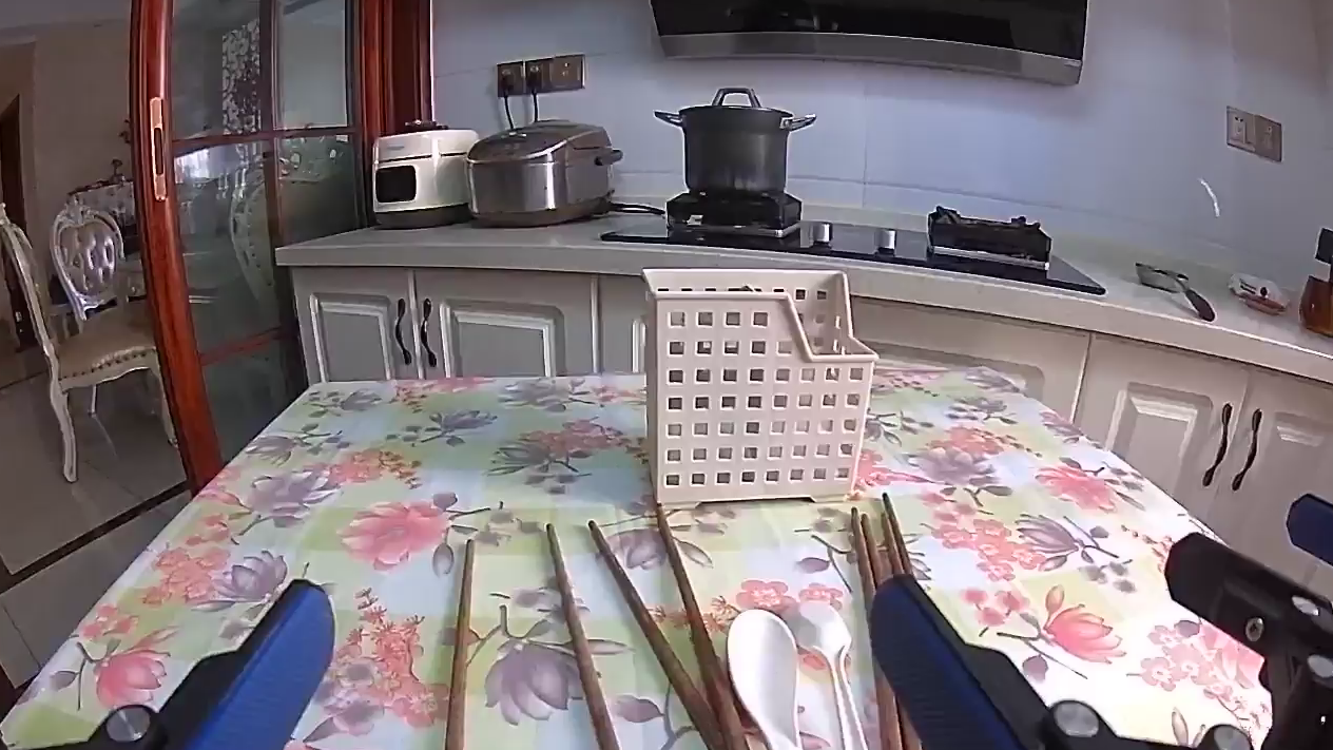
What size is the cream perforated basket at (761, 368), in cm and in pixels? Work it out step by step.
Physical size ~ 16.2 cm
Edges: (759, 270), (761, 498)
Size in the image = sqrt((761 - 759)**2 + (498 - 270)**2) = 228 px
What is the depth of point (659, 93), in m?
1.412
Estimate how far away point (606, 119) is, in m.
1.491
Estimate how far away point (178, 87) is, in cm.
109.7
